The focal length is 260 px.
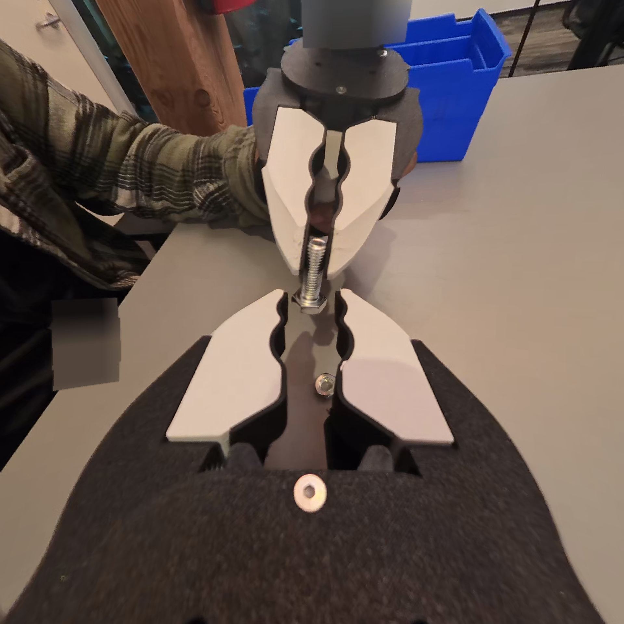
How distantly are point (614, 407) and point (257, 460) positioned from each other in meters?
0.227

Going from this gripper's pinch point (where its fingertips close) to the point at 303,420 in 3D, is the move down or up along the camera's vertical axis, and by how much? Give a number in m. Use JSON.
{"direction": "down", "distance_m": 0.086}

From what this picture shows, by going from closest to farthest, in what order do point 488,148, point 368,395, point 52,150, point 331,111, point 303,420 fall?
point 368,395 < point 331,111 < point 303,420 < point 52,150 < point 488,148

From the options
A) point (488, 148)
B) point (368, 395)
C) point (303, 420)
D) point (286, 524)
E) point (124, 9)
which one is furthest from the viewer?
point (124, 9)

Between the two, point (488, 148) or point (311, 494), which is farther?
point (488, 148)

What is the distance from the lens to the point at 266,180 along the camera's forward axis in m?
0.128

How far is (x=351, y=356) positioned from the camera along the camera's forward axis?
86mm

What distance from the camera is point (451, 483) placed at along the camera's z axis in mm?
54

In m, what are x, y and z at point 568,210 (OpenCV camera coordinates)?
(0.257, -0.102, 0.263)

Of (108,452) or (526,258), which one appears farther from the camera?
(526,258)

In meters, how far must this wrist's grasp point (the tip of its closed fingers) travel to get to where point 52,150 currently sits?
0.364

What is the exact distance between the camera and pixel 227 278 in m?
0.281

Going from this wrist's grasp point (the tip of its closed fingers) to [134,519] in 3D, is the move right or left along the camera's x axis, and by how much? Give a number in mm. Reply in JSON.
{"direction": "left", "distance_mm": 31}

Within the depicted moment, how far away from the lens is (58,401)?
22.4cm

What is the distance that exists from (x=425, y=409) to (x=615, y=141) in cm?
47.3

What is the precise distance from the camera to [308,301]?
0.131 meters

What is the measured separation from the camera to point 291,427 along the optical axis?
0.185 metres

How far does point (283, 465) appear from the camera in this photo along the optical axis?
0.172 m

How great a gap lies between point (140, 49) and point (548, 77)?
30.10 inches

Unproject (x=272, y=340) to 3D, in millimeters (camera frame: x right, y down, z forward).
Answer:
(-14, 10, 93)

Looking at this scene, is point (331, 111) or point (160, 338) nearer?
point (331, 111)

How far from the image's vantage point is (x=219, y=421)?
0.065 m

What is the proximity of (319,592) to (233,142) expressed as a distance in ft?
1.037

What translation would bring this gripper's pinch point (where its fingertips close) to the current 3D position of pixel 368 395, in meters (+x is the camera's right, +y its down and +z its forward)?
(0.016, 0.033, -0.071)

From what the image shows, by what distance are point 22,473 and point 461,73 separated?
0.513 meters

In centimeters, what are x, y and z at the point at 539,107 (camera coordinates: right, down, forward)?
(33.6, -30.2, 38.7)

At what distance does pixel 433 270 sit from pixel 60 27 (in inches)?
94.73
